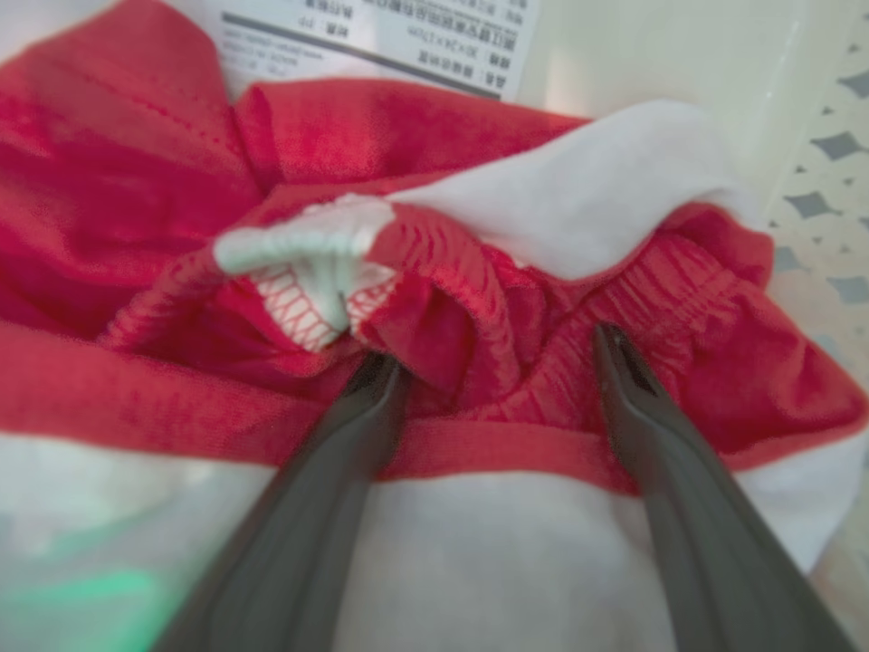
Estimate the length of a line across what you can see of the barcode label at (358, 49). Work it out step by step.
Real size ≈ 6.8 cm
Opposite edges: (218, 49), (526, 49)
Size in pixels = 526 - 218 = 308 px
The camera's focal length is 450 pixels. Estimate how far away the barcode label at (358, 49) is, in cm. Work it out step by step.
Distance from the camera = focal length * real size / size in pixels = 450 * 6.8 / 308 = 9.9 cm
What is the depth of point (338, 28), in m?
0.094
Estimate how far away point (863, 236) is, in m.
0.093
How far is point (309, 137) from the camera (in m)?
0.085
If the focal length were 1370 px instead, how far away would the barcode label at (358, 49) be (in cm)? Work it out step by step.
Distance from the camera = focal length * real size / size in pixels = 1370 * 6.8 / 308 = 30.2 cm
